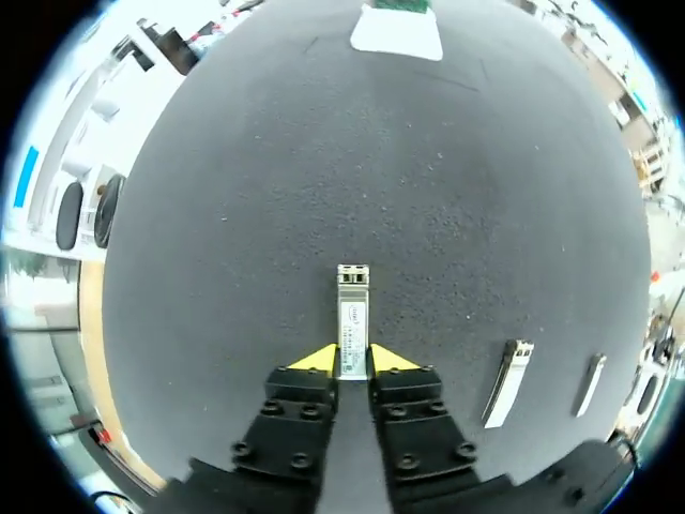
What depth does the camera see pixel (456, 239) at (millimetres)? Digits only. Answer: 109
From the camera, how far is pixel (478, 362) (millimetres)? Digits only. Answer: 100
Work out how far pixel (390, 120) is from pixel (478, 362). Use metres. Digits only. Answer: 0.152
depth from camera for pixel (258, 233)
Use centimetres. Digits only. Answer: 11.7
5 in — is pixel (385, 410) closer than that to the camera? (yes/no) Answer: Yes
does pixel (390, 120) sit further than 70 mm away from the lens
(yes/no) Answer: Yes
